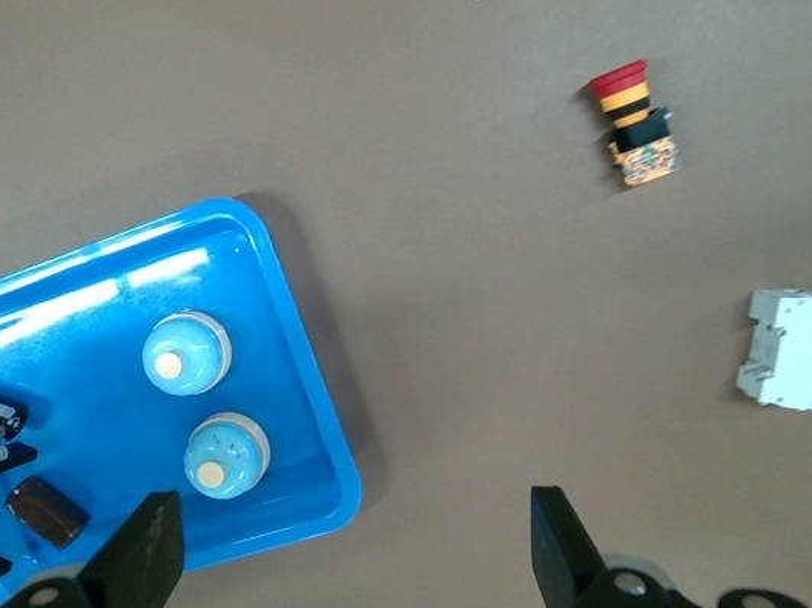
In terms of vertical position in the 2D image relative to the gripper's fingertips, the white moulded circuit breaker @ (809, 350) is further up.
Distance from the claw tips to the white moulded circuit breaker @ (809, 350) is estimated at 36.7 centimeters.
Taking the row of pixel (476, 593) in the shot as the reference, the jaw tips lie above it.
